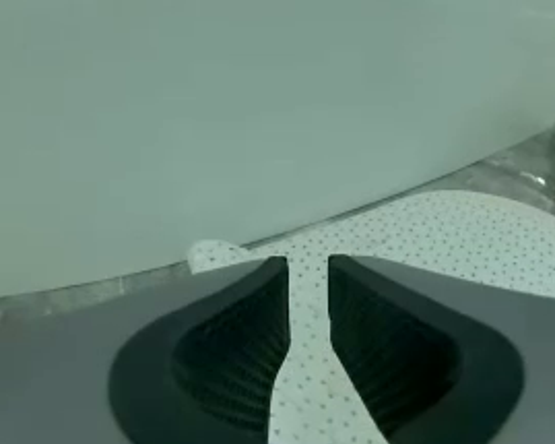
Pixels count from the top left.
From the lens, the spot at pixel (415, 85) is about 36.6 centimetres away.
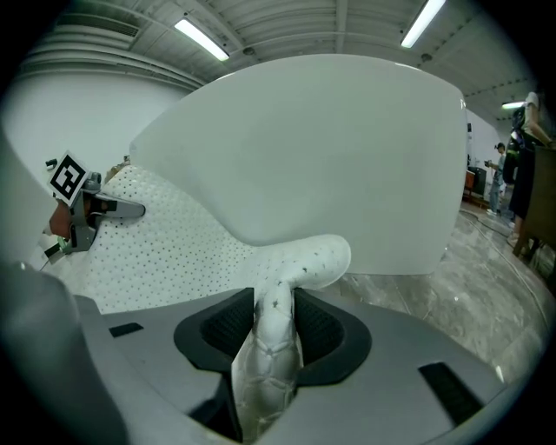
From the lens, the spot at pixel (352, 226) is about 28.7 centimetres away.
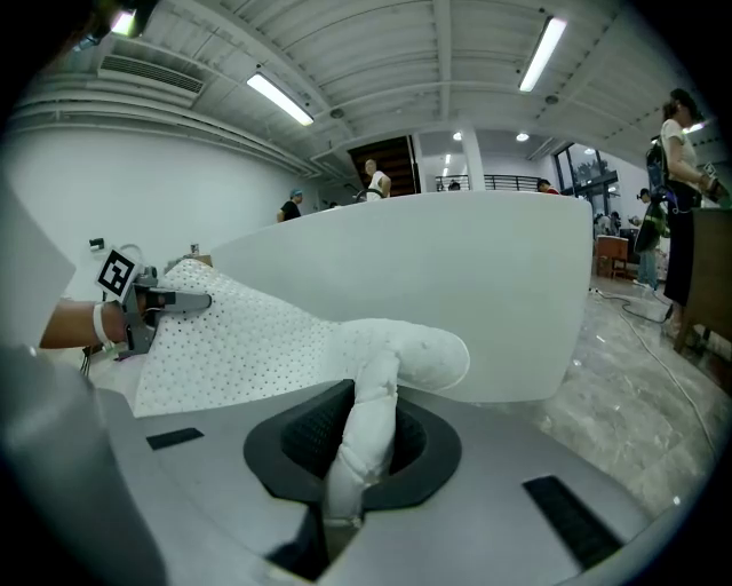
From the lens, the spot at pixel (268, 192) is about 276.5 centimetres away.
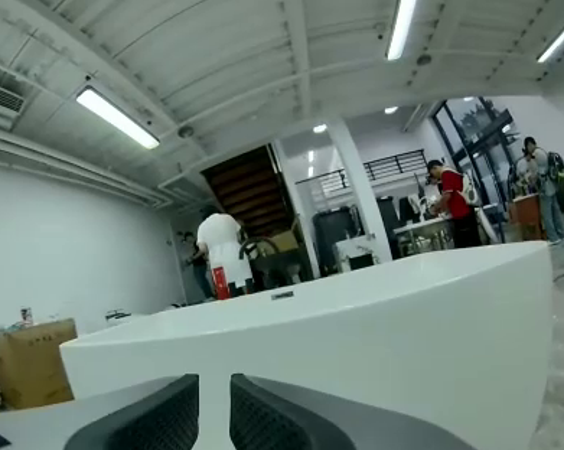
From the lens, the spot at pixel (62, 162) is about 176.2 centimetres away.
